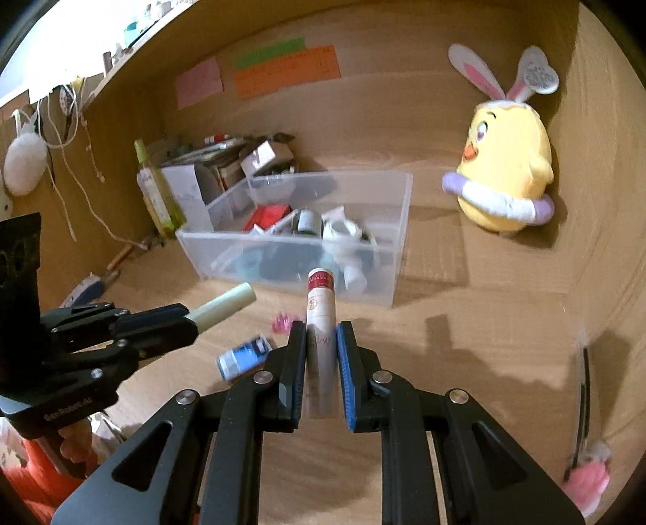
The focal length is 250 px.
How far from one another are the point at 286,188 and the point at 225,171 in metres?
0.13

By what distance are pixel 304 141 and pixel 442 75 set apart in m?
0.28

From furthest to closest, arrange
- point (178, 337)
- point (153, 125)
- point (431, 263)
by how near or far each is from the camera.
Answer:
1. point (153, 125)
2. point (431, 263)
3. point (178, 337)

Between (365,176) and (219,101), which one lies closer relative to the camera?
(365,176)

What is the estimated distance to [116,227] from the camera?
41.5cm

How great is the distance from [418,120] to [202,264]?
392 mm

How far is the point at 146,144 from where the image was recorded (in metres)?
0.45

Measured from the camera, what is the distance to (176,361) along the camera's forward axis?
8.50 inches

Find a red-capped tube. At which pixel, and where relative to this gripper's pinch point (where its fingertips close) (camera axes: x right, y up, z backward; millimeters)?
[321, 319], offset (0, 11, 8)

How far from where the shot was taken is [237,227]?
0.36 meters

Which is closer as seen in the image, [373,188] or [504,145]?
[504,145]

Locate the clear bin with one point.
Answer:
[397,241]

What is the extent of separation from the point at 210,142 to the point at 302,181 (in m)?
0.29

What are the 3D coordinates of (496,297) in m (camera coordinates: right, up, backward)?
(0.178, -0.031, -0.203)

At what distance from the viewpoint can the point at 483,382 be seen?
0.15 m

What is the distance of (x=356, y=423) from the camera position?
64 mm

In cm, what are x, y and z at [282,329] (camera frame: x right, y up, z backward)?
(-3.6, -5.9, -23.0)

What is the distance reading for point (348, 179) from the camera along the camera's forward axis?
31.7 centimetres

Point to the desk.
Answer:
(464,343)

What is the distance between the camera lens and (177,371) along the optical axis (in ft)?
0.68
